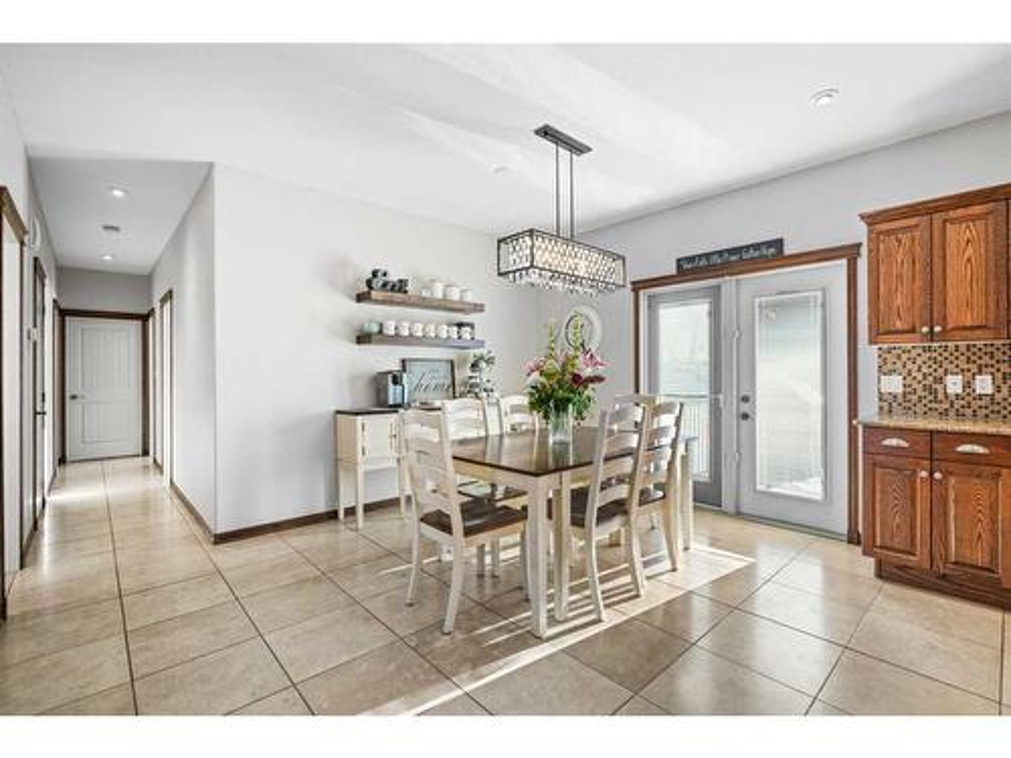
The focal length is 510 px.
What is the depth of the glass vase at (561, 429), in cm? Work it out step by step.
Opposite edges: (561, 411), (561, 444)
Actual size ≈ 20.6 cm
Apparent size = 444 − 411 = 33 px
Depth = focal length × actual size / apparent size = 510 × 20.6 / 33 = 318.4 cm
